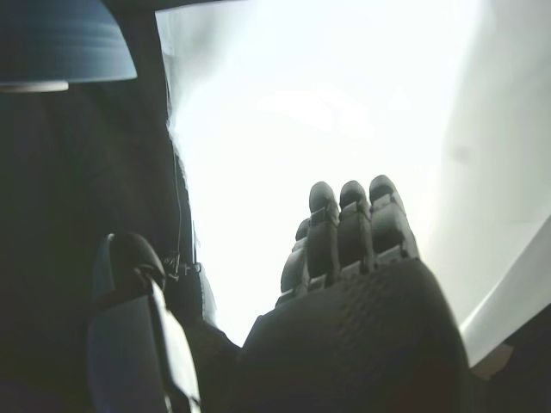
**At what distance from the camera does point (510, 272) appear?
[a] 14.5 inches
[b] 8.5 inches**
[b]

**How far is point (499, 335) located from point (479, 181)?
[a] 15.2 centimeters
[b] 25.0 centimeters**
[a]

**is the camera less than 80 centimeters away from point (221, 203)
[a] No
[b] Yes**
[b]

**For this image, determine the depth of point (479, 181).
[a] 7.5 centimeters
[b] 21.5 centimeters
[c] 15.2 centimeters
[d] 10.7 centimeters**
[b]

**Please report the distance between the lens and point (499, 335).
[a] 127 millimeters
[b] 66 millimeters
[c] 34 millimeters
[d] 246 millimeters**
[d]

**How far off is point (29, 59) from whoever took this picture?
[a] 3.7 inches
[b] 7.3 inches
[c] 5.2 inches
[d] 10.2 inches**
[c]

